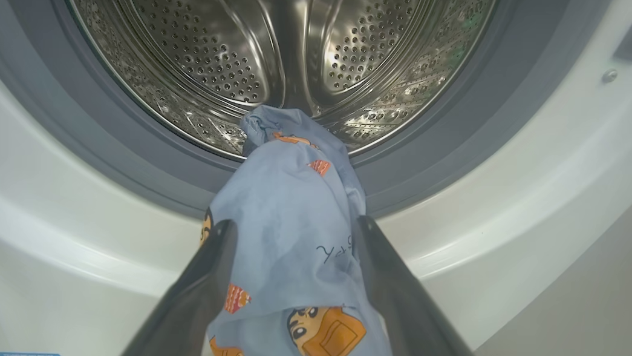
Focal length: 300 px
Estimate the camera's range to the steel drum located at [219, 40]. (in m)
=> 0.434 metres
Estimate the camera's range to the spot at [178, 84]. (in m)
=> 0.456 metres
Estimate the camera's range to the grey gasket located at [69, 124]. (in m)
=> 0.161 metres
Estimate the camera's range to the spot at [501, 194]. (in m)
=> 0.222 metres
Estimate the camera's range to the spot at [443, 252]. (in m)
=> 0.256 metres
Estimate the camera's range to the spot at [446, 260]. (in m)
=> 0.259 metres
